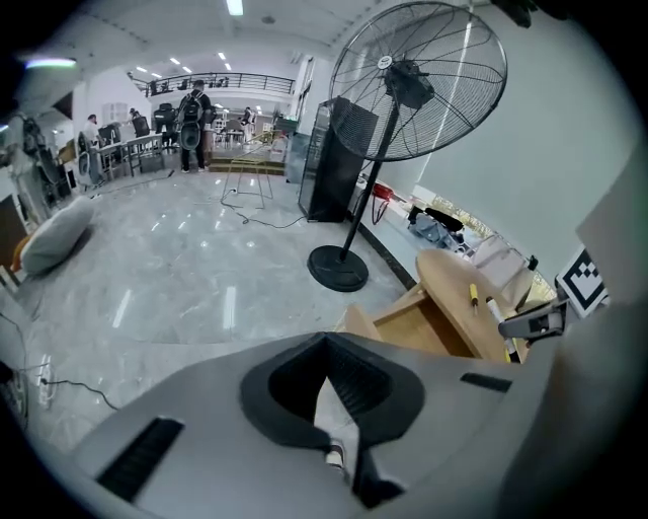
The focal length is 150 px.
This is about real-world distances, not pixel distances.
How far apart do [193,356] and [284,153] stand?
11.912ft

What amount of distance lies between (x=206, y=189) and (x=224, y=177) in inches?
25.36

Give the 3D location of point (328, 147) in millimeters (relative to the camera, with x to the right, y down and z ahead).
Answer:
(44, -864, 1031)

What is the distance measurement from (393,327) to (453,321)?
0.478ft

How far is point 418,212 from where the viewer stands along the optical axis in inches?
35.70

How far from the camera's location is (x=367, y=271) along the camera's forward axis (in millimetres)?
1008

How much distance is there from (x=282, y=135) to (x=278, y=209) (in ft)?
8.429

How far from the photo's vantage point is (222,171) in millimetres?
2321

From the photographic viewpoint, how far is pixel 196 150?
1951 mm

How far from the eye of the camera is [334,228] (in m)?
1.468

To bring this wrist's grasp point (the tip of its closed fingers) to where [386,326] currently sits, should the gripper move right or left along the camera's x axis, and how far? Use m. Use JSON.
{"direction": "right", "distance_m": 0.153}

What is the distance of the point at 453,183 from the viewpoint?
2.524ft

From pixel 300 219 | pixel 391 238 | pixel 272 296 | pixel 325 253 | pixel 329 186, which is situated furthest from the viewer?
pixel 300 219

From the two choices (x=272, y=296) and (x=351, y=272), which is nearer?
(x=272, y=296)

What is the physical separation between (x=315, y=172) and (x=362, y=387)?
1.383 m

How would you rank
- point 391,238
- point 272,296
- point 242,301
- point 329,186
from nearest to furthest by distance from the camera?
1. point 242,301
2. point 272,296
3. point 391,238
4. point 329,186

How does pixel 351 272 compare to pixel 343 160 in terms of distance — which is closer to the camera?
pixel 351 272

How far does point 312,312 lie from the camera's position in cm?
71.0

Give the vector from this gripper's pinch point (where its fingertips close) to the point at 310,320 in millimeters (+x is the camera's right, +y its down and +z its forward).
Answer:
(-66, 233, 563)

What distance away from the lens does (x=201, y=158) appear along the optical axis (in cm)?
209.6

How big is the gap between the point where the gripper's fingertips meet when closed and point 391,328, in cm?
31.9

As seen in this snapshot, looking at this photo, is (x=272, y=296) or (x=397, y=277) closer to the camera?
(x=272, y=296)

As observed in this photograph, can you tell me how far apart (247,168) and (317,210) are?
7.204ft

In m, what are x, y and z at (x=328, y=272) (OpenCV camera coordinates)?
(0.034, 0.080, 0.906)

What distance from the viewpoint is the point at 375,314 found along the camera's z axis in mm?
311

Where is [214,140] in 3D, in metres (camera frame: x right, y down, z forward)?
(-2.248, -2.453, 2.280)

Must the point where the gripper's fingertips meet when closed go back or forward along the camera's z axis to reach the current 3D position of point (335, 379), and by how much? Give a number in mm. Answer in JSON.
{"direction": "back", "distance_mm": 20}
